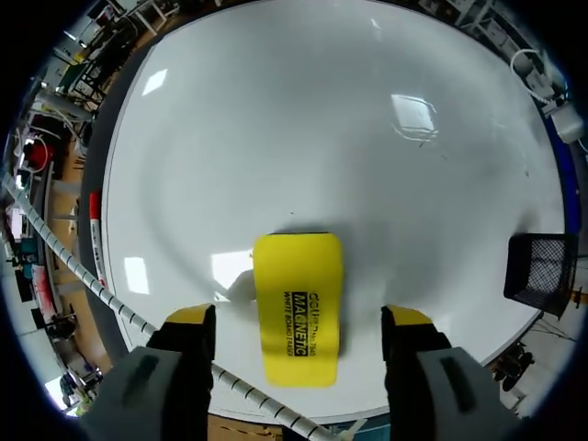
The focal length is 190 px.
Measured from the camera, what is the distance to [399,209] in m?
0.12

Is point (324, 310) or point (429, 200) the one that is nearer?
point (324, 310)

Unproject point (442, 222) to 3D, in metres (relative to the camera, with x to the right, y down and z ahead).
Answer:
(0.113, -0.002, 0.122)

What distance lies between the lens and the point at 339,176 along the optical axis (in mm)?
128

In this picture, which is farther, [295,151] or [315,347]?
[295,151]

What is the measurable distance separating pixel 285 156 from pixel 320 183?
0.03 meters

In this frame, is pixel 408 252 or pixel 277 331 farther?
pixel 408 252

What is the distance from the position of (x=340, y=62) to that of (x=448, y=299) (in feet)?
0.76

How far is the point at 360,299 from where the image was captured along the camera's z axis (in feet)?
0.41

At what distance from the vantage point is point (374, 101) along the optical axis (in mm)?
127

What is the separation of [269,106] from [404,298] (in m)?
0.18

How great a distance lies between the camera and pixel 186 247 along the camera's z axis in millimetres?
133

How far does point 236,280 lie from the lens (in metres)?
0.13

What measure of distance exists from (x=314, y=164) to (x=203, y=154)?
0.09m

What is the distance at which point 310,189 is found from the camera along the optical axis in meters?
0.13

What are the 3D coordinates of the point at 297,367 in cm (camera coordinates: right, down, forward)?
(-0.1, 9.2, 10.0)

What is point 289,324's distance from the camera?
10.1cm

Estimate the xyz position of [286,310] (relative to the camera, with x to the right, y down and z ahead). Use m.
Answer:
(-0.007, 0.048, 0.102)

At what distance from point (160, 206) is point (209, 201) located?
0.05 meters

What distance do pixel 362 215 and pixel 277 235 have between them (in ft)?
0.20

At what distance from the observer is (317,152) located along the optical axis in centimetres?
12.9
